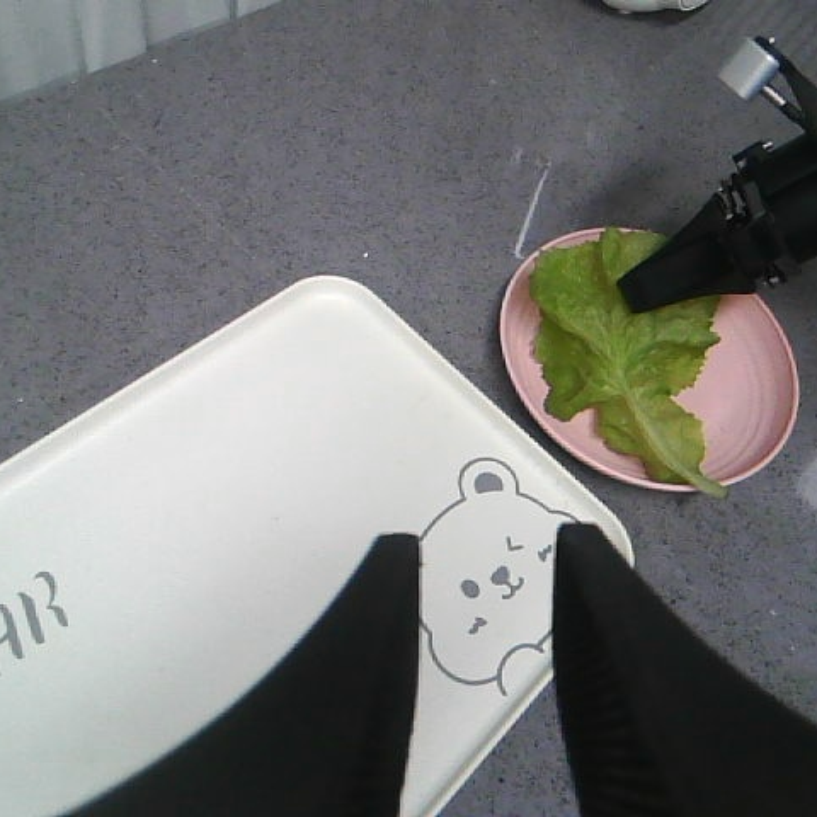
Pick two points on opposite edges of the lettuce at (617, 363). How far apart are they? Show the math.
True size: about 10.2 cm
Endpoints: (542, 366), (704, 361)
Size in the image = sqrt((704 - 542)^2 + (366 - 361)^2) = 162 px
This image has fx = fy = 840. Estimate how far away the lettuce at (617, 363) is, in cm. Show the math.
Distance from the camera = focal length * true size / size in the image = 840 * 10.2 / 162 = 52.9 cm
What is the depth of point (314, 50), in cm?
64.6
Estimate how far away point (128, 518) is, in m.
0.417
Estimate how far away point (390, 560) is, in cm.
10.2
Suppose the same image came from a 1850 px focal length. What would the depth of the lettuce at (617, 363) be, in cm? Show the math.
Distance from the camera = focal length * true size / size in the image = 1850 * 10.2 / 162 = 116.5 cm
